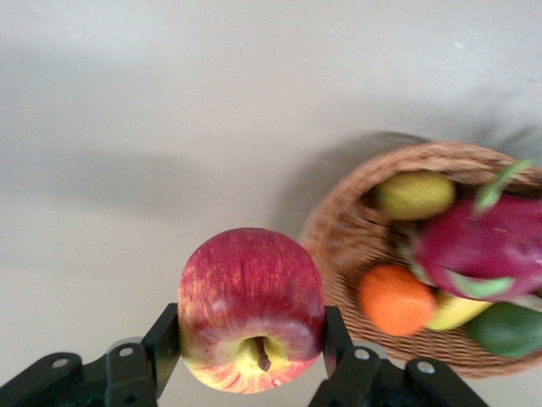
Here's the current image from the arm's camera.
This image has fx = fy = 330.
**Question:** Camera-to-fuzzy yellow-green fruit seen at 422,194 range in centimeters? Answer in JSON.
**Answer:** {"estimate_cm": 28.9}

**Question:** How much is the width of the fuzzy yellow-green fruit seen at 422,194 in centimeters? Answer in JSON.
**Answer:** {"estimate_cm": 4.4}

**Question:** The fuzzy yellow-green fruit seen at 422,194 — real length in centimeters? Answer in JSON.
**Answer:** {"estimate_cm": 6.9}

**Question:** The fuzzy yellow-green fruit seen at 422,194 and the apple seen at 251,303: distance in centimeters? Answer in JSON.
**Answer:** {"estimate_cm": 21.9}

